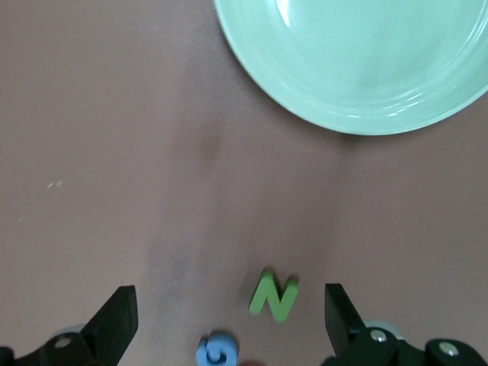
If the green plate seen at (x=357, y=49) slid sideways at a constant speed, which way, left or right, would get it out of the photo later?
left

Would it be wrong to say the part of the green plate seen at (x=357, y=49) is in the left half of the picture?
yes

